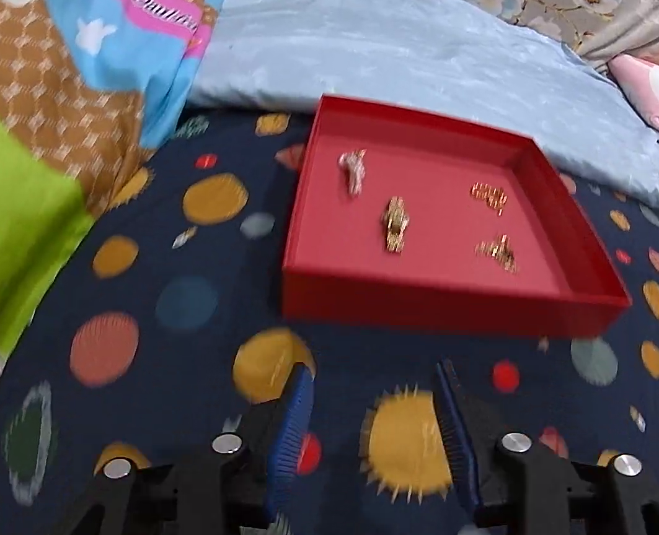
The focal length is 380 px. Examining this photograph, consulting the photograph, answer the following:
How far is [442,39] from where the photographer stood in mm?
689

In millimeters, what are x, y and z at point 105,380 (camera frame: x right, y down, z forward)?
(-133, 64, 188)

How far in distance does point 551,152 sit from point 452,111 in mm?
139

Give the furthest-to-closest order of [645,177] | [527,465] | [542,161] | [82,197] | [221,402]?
[645,177]
[542,161]
[82,197]
[221,402]
[527,465]

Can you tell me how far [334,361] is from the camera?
0.218m

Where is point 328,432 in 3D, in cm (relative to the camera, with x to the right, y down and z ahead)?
(-0.2, 8.7, 18.8)

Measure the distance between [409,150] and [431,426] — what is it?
0.291 m

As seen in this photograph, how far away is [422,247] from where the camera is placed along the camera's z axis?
0.960 ft

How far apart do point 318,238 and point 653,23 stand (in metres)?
1.310

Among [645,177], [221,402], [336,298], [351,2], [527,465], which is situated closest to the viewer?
[527,465]

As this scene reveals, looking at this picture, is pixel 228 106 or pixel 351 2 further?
pixel 351 2

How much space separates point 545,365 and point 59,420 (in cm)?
31.3

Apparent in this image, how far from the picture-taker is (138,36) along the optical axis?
1.184 ft

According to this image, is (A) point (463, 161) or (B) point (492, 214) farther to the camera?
(A) point (463, 161)

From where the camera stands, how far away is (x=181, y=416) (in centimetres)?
18.3

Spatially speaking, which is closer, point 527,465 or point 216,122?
point 527,465

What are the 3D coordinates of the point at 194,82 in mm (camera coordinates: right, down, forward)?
(-159, -211, 383)

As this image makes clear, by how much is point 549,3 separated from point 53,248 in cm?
130.8

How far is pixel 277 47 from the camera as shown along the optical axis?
1.543 ft

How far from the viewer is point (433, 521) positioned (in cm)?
15.8

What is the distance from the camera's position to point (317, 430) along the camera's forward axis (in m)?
0.188

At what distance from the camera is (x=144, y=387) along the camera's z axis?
190 mm

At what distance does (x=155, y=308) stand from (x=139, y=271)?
37 millimetres
